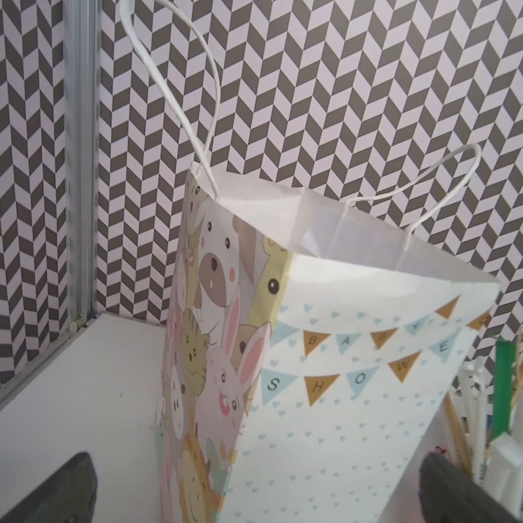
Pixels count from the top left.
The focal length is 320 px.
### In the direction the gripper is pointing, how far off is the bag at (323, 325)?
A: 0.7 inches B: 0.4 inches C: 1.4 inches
C

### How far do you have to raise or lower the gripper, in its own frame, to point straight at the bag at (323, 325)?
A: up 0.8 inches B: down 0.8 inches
A

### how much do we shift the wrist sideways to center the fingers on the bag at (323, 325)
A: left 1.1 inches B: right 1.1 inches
B

